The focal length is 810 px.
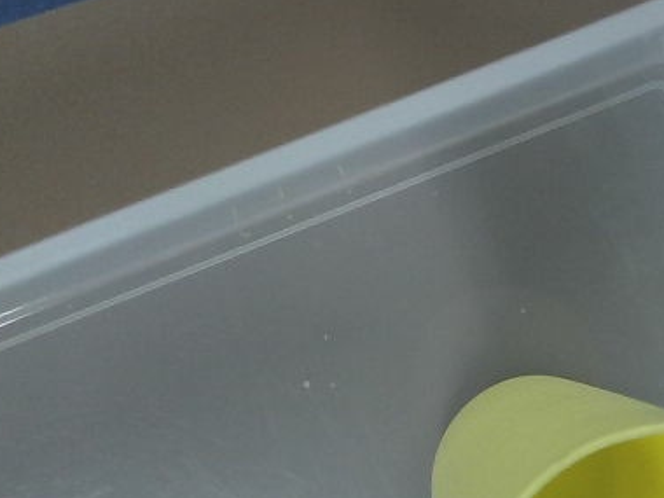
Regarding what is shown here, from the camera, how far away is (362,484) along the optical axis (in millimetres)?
237

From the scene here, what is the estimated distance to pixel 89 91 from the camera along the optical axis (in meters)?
0.230

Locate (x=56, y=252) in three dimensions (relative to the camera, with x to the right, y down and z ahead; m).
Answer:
(-0.044, 0.000, 0.137)

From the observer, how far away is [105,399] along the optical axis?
0.237 m

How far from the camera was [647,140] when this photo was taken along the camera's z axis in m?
0.225

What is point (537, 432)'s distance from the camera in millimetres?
179

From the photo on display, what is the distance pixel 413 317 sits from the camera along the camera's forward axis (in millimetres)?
232

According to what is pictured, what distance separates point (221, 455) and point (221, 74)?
0.107m

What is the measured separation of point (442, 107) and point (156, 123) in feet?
0.388

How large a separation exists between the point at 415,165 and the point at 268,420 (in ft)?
0.272

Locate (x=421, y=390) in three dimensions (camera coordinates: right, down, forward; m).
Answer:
(0.026, 0.040, 0.234)

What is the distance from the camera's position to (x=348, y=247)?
23.1 cm

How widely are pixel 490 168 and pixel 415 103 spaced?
0.101 meters

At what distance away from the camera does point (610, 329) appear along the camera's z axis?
0.756 ft

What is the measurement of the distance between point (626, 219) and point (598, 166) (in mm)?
17

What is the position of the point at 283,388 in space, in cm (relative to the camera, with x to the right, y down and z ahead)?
(-1.3, 3.9, 23.5)

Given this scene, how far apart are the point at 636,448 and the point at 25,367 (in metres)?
0.167

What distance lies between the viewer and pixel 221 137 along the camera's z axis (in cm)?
23.0
